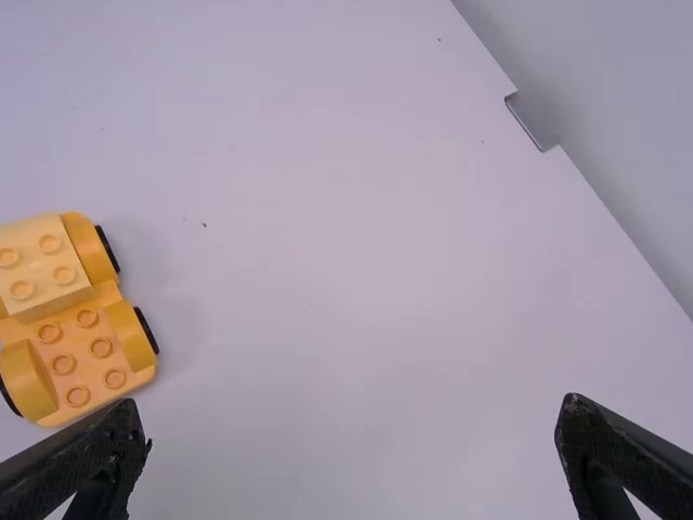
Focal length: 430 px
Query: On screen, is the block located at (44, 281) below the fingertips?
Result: No.
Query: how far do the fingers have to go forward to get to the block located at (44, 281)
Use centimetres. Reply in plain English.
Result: Counting only the direction the gripper points, the block located at (44, 281) is ahead of the jaw tips by 9.0 cm.
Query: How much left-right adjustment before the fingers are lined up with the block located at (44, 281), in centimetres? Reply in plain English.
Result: Relative to the jaws, the side-to-side position of the block located at (44, 281) is 13.3 cm left.
